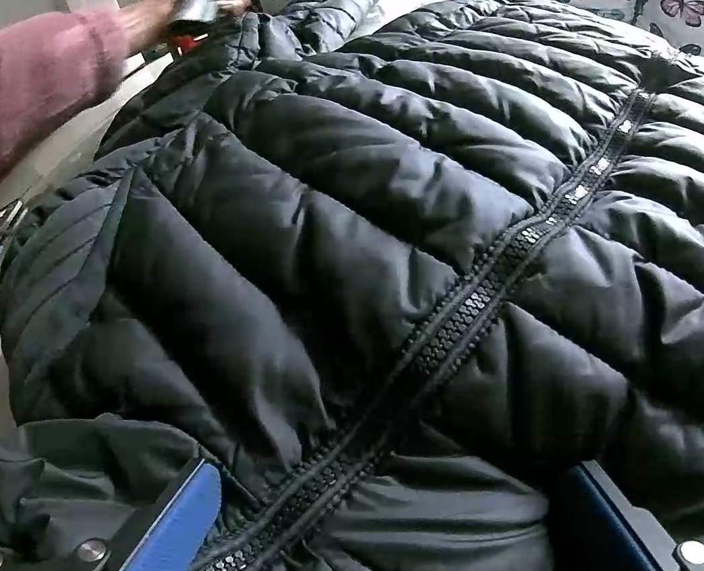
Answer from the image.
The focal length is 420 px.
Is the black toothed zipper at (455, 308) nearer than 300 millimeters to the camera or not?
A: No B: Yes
B: Yes
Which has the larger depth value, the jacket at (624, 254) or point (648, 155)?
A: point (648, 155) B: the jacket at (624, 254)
A: point (648, 155)
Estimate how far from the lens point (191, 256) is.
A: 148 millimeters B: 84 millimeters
A: 148 millimeters
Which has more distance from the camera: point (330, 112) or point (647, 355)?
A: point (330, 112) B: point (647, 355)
A: point (330, 112)
